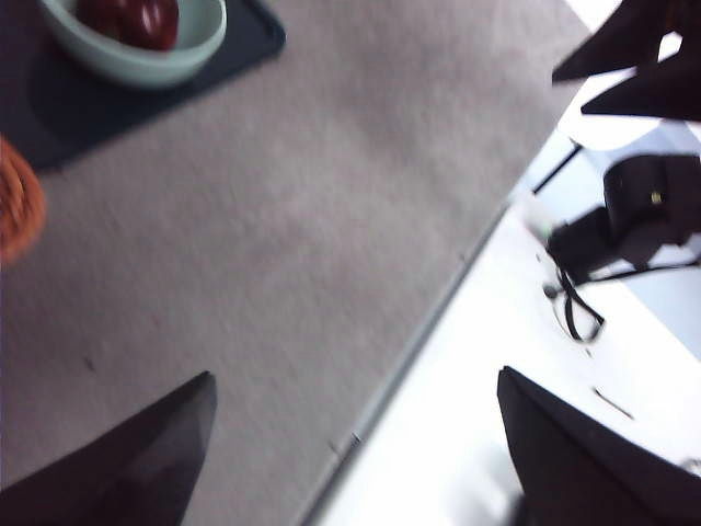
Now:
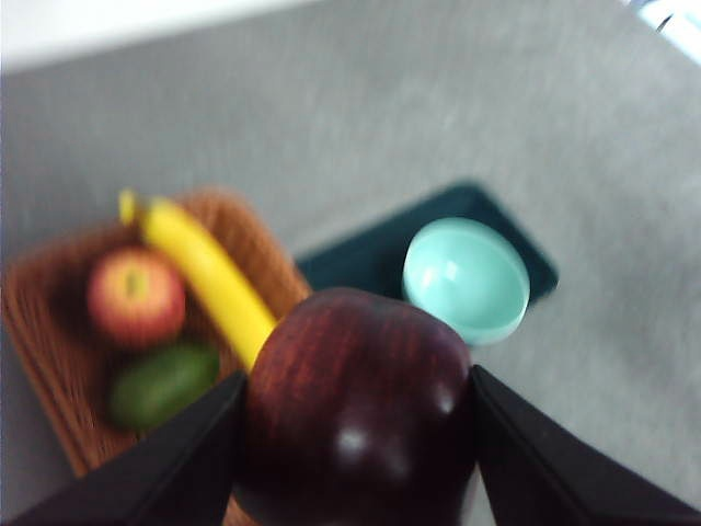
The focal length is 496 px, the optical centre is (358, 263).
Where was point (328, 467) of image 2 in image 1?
moved
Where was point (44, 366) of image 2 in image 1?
out of view
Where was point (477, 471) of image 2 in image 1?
on the gripper
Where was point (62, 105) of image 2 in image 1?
out of view
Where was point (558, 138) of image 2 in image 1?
out of view
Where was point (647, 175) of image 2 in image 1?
out of view
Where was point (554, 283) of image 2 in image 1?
[281, 41]
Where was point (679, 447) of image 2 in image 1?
[420, 216]
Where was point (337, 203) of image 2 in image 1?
out of view
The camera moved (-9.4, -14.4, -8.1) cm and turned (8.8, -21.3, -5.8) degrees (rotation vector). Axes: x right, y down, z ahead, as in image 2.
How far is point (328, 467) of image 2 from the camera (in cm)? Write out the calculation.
Same point in image 1: it moved, so can't triangulate
Estimated depth ≈ 9.1 cm
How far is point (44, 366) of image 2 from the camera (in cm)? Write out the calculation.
Same point in image 1: out of view, so can't triangulate
Estimated depth ≈ 33.6 cm
